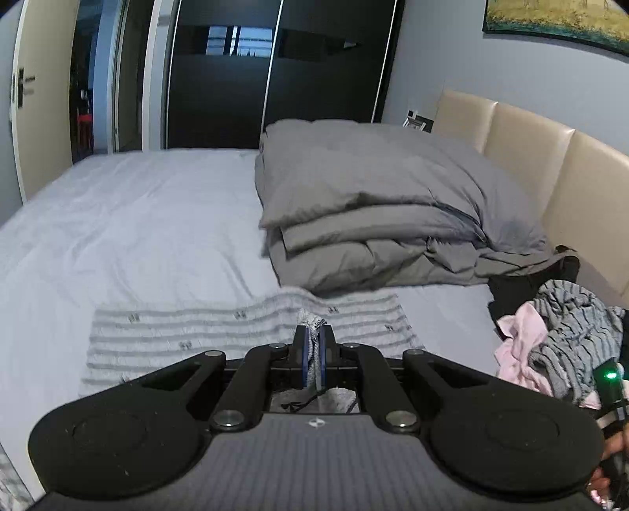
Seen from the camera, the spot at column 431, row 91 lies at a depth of six feet.
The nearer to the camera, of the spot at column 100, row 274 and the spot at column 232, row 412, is the spot at column 232, row 412.
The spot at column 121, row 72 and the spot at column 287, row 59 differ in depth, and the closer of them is the spot at column 287, row 59.
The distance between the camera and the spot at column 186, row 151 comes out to four feet.
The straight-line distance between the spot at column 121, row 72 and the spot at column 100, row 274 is eleven feet.
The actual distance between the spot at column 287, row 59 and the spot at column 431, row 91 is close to four feet.
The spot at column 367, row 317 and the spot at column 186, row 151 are four feet apart.
